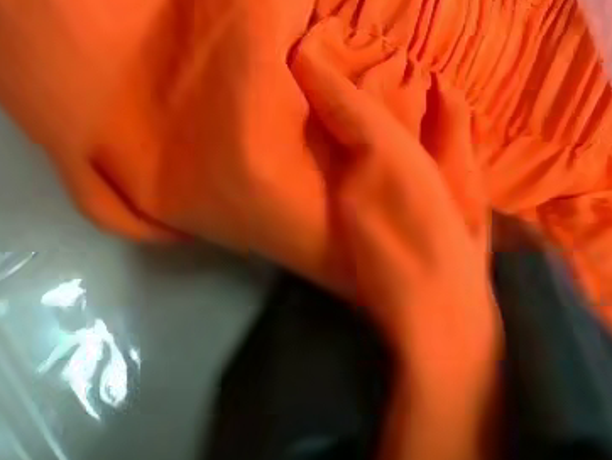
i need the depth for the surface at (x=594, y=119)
105 millimeters

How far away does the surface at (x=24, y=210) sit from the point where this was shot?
79 millimeters

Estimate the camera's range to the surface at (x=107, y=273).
80 millimeters

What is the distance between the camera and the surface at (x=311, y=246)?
63 millimeters

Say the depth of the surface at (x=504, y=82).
98 millimeters

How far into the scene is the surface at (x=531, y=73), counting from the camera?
101 millimeters

